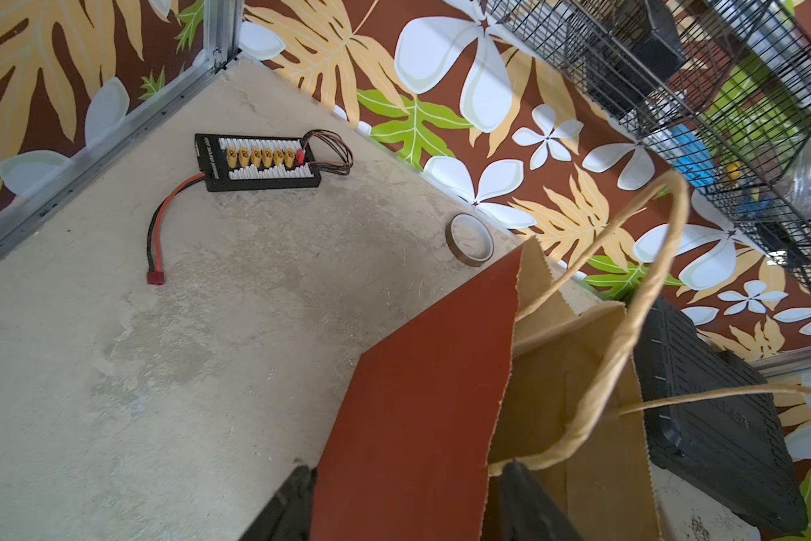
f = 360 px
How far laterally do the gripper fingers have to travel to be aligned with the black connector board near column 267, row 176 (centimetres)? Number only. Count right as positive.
-18.4
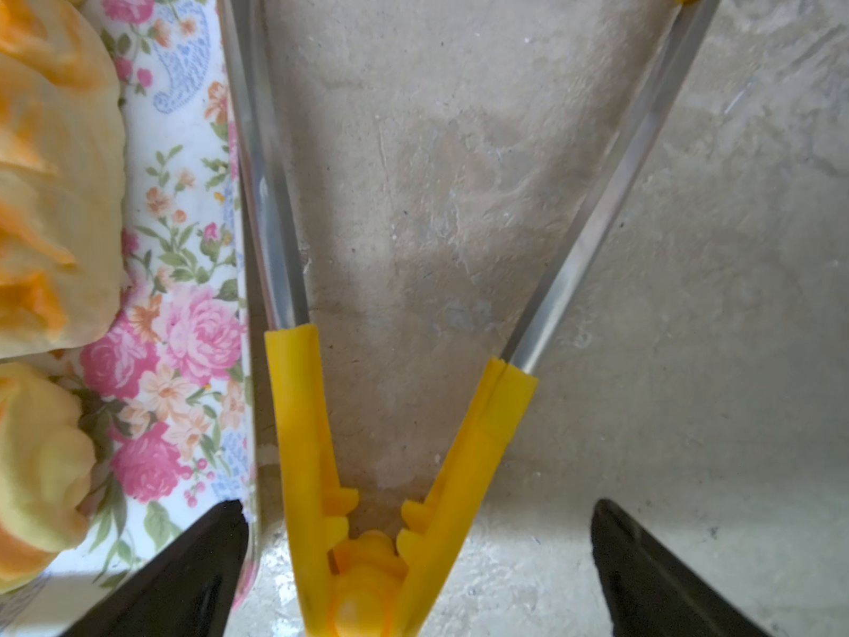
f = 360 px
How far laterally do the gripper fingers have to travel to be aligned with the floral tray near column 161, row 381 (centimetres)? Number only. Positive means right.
-9.4
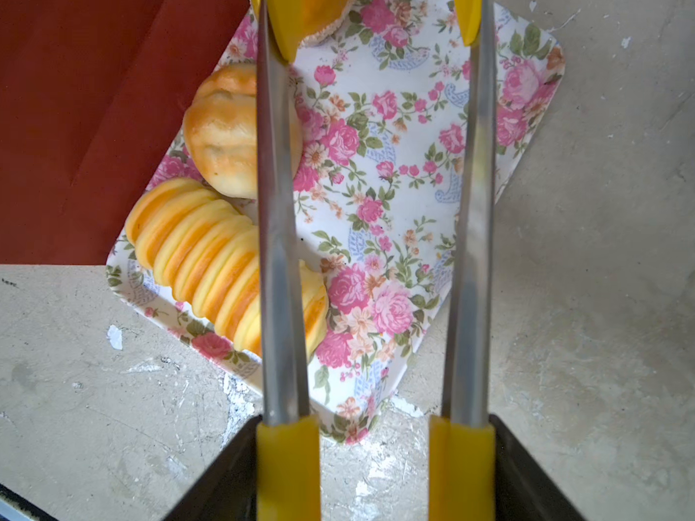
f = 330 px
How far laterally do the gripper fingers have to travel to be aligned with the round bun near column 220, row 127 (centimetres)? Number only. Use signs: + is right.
-9.1
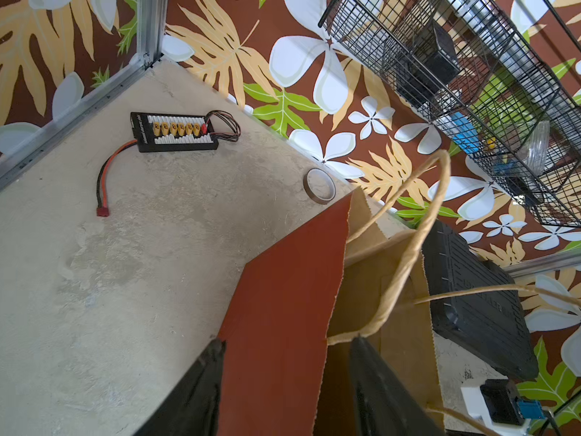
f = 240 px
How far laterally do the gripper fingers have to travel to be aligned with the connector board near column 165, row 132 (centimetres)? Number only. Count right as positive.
-22.6
